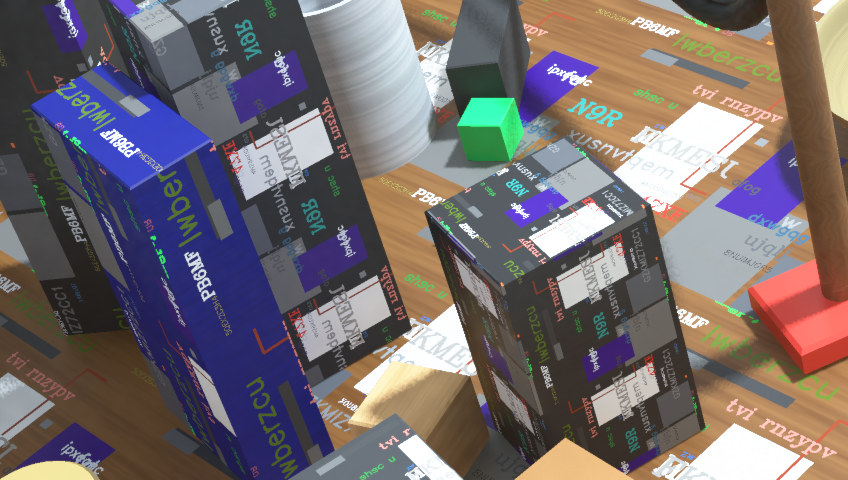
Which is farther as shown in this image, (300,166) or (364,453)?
(300,166)

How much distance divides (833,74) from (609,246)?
248 mm

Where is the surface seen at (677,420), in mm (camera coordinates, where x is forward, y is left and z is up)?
(926, -108, -77)

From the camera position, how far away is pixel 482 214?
883mm

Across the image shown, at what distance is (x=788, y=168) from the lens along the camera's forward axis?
3.479 ft

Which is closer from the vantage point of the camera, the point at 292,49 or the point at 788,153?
the point at 292,49

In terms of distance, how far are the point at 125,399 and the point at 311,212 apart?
15.1 centimetres

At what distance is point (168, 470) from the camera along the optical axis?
3.300 ft

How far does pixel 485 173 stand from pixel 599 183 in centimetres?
24.6

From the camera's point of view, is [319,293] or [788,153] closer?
[319,293]

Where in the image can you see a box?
(184, 272)

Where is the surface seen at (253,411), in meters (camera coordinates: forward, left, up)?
(0.945, 0.074, -0.075)

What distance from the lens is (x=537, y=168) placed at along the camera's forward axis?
897 mm

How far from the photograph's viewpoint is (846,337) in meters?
0.940

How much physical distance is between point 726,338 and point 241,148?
0.768 ft

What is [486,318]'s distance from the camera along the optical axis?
0.889 metres

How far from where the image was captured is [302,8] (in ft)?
3.799

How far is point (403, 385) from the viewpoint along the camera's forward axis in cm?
94.7
